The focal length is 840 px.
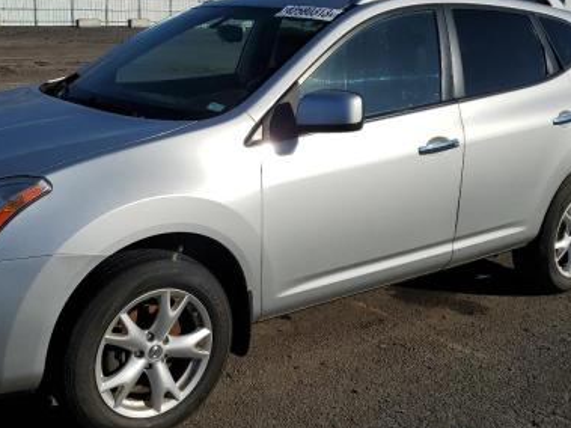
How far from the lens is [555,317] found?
5.03 metres

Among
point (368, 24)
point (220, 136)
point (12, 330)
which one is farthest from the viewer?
point (368, 24)

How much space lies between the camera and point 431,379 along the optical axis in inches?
163

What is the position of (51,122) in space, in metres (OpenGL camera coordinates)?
(-1.04, 0.40, -3.69)

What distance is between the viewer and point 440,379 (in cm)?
415

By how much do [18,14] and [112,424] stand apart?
50.1 meters

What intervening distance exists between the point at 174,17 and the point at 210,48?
47 cm

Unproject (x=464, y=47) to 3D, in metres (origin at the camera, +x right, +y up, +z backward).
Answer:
(0.95, 0.88, -4.56)

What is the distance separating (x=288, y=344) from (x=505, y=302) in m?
1.55

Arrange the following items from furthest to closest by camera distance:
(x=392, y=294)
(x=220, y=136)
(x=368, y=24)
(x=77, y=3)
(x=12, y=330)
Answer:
(x=77, y=3) > (x=392, y=294) > (x=368, y=24) > (x=220, y=136) > (x=12, y=330)

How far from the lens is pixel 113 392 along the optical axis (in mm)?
3265

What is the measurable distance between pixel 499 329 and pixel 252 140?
6.75 feet

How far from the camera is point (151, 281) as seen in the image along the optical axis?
3.21 meters

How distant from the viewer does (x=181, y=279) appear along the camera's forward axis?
3302 mm

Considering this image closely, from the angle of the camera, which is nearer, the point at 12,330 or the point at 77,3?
the point at 12,330

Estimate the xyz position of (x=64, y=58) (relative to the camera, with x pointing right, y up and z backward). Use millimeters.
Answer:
(-6512, 4587, -24468)

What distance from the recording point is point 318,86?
3.89 meters

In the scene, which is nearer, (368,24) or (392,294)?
(368,24)

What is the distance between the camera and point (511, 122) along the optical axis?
464cm

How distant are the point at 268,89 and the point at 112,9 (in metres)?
53.3

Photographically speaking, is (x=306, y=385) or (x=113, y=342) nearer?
(x=113, y=342)

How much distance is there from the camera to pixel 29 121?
3750mm

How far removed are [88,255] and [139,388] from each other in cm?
67
